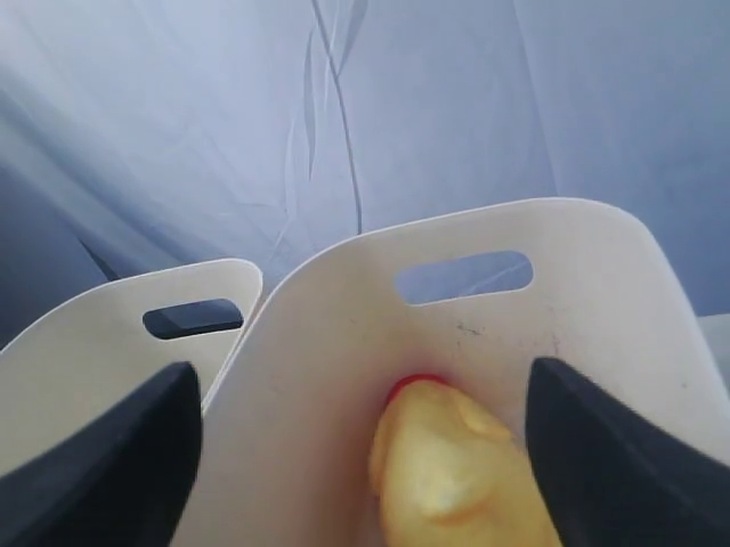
**From this vantage point, how far off is point column 497, row 319?**
Depth: 0.314 m.

**Tell me which of point column 663, row 185 and point column 330, row 347 sits nearer to the lens.**
Point column 330, row 347 is closer to the camera.

**how much behind point column 325, row 408 is point column 197, row 46**
Something like 0.182 m.

**How far into the scene is point column 403, row 84, counting from the camera?**
0.449 m.

**So how far is point column 663, row 185 from point column 197, row 46?**
They're about 0.394 m apart.

